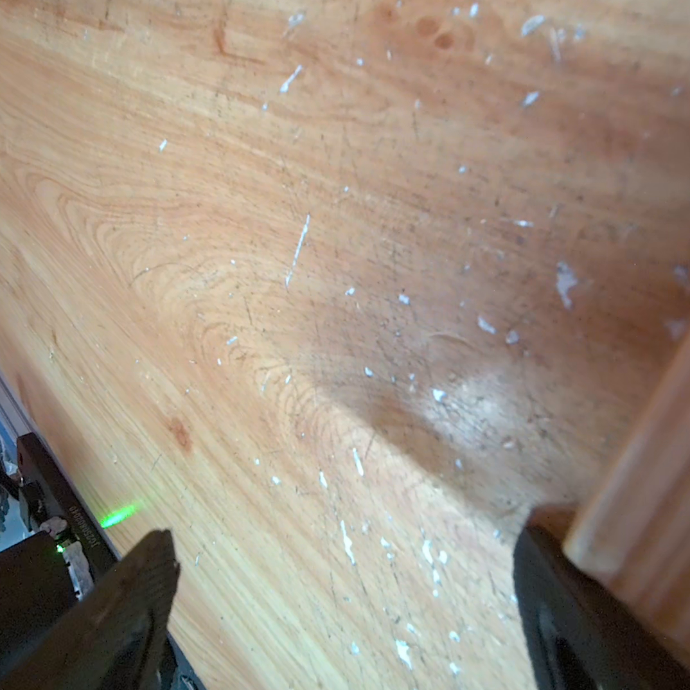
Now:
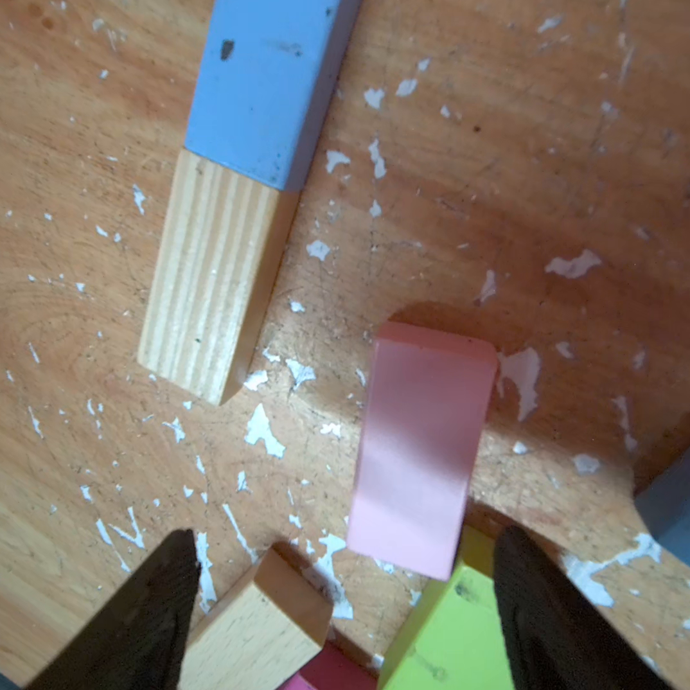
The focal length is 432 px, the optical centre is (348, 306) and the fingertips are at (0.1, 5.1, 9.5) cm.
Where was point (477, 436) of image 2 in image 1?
out of view
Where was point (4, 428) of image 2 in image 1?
[308, 534]
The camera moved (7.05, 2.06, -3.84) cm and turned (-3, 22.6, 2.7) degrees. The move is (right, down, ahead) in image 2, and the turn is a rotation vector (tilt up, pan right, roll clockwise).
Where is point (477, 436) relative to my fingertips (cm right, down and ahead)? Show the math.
In image 1: out of view, so can't triangulate
Depth ≈ 10.5 cm
Right of the camera ≈ 3.1 cm
Down from the camera ≈ 2.9 cm
From the fingertips = (right, down, depth) - fingertips = (3.1, 2.9, 10.5) - (0.1, 5.1, 9.5) = (3.0, -2.2, 1.0) cm
Between the fingers? no
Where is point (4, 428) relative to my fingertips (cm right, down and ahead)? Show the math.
In image 1: (308, 534)
Lens distortion: small
Without the rotation = (308, 534) rotated by (3, -22.6, -2.7) degrees = (135, 536)
Shift in x = 135 - 4 = 131 px
Pixels from centre = 135 - 348 = -213 px
Depth = (focal length · move right - pixels from centre · move ahead) / shift = (432 · 7.05 - (-213) · (-3.84)) / 131 = (3045.6 - 817.92) / 131 = 2227.68 / 131 = 17.0 cm
Right of the camera ≈ -13.5 cm
Down from the camera ≈ 4.5 cm
From the fingertips = (right, down, depth) - fingertips = (-13.5, 4.5, 17.0) - (0.1, 5.1, 9.5) = (-13.6, -0.6, 7.5) cm
Between the fingers? no
